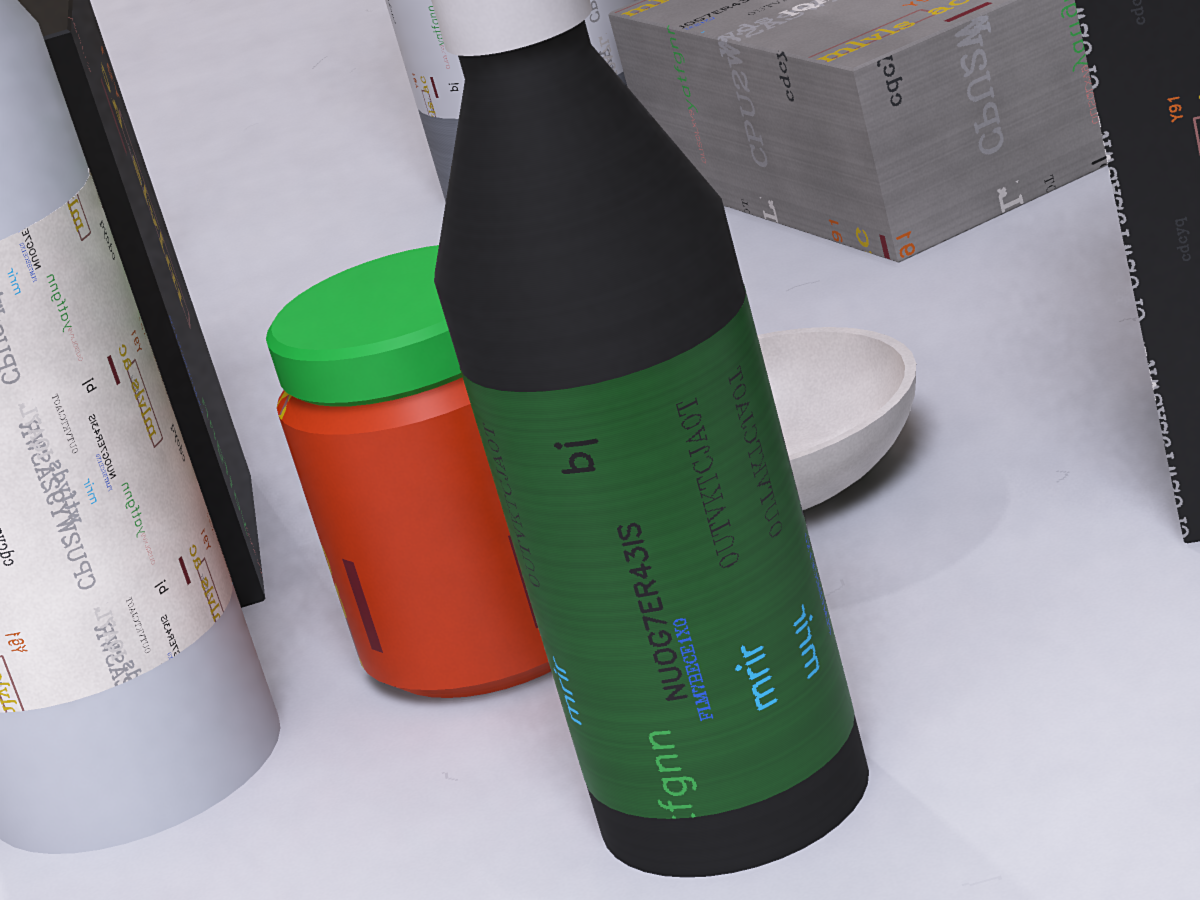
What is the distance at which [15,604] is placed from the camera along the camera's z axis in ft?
2.234

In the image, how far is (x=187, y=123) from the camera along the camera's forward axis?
1.288 m

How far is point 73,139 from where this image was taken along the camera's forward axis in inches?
26.64

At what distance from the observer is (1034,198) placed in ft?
3.078

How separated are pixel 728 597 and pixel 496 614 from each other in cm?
12.3

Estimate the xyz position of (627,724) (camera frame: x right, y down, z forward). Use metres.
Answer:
(0.006, 0.057, 0.615)

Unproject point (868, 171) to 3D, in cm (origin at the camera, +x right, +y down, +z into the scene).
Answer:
(8.3, -8.6, 91.1)

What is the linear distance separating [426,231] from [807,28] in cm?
18.7

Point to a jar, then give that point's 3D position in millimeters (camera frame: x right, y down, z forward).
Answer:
(402,482), at (-47, 8, 700)

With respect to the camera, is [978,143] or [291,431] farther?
[978,143]

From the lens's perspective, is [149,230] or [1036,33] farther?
[1036,33]

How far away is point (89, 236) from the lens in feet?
2.213

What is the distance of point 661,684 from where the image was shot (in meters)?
0.608

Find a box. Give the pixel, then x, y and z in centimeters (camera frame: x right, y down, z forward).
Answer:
(869, 108), at (8.2, -10.4, 90.0)

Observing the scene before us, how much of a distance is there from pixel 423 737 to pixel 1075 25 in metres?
0.351

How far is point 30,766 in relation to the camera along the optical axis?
2.298 ft

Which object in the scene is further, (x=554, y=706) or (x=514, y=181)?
(x=554, y=706)

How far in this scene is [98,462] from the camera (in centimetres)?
67.8

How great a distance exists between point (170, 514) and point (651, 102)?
1.227ft
